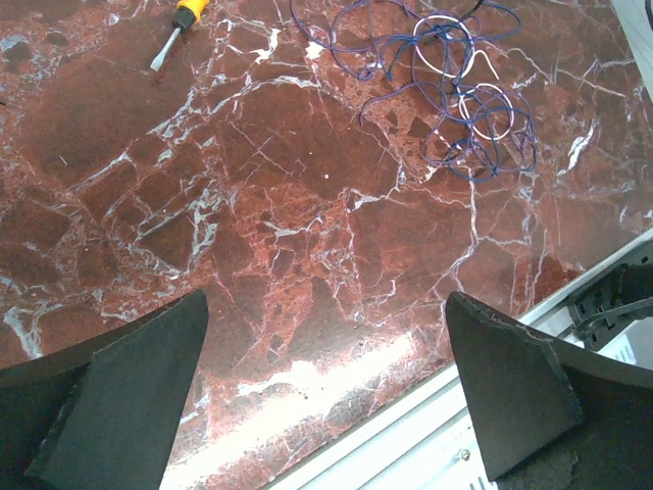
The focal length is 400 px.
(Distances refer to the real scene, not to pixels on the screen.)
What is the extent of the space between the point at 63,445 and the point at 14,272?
245 mm

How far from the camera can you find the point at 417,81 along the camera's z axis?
41.6 cm

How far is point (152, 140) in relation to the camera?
302mm

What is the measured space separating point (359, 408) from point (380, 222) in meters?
0.165

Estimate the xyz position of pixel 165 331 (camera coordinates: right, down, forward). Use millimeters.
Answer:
(-45, 24, 111)

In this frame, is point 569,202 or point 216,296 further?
point 569,202

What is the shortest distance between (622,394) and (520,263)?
0.412 m

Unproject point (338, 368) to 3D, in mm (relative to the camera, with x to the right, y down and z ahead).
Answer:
(9, 102, 335)

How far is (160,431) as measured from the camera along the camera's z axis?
0.353 feet

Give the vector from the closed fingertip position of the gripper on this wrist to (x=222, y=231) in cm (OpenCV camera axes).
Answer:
(-7.6, -3.0, 16.4)

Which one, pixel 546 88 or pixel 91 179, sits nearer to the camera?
pixel 91 179

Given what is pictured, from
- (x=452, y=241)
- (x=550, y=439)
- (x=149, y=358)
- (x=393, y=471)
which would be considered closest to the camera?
(x=550, y=439)

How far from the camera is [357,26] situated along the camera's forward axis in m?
0.396

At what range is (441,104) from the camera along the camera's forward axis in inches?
16.68

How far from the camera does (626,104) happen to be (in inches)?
22.18

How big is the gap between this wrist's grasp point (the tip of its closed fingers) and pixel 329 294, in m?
0.193

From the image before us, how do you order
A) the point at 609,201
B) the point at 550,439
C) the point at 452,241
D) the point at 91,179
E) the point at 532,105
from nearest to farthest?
1. the point at 550,439
2. the point at 91,179
3. the point at 452,241
4. the point at 532,105
5. the point at 609,201

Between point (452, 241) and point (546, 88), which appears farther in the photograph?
point (546, 88)

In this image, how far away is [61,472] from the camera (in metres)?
0.071

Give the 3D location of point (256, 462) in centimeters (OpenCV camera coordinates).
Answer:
(-5.3, 16.3, 29.8)

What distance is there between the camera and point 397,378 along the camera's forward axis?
356 millimetres

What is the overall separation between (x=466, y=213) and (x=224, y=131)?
0.253 m

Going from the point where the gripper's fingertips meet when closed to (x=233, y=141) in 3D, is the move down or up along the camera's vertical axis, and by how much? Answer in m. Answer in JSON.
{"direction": "up", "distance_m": 0.104}

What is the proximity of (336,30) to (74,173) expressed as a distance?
0.266 metres

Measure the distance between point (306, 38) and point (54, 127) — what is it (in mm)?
225

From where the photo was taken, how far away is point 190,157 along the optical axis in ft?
1.023

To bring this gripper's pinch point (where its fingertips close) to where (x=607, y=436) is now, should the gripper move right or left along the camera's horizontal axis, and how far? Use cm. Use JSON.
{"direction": "right", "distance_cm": 5.1}
